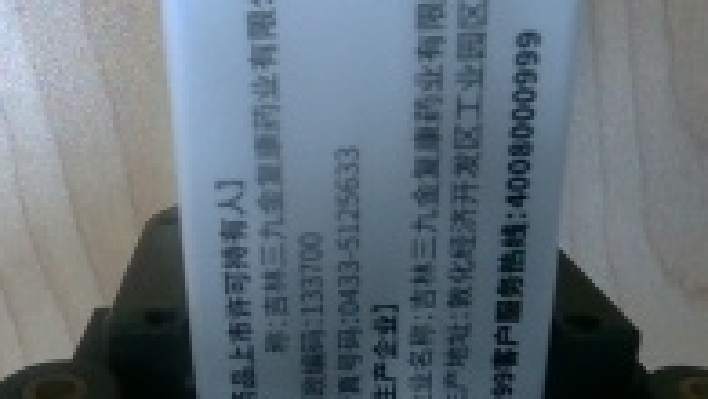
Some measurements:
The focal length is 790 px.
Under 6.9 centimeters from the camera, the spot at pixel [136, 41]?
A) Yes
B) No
B)
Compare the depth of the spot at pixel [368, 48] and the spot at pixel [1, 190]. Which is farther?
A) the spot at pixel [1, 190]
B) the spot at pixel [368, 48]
A)
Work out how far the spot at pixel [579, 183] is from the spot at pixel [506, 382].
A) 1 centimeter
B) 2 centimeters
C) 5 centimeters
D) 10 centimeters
D)
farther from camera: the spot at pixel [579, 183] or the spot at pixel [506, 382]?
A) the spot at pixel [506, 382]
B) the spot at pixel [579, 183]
B)
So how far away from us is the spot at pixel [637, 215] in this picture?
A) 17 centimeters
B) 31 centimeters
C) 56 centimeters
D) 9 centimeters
A)
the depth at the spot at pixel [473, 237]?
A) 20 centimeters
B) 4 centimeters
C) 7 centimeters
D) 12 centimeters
C)
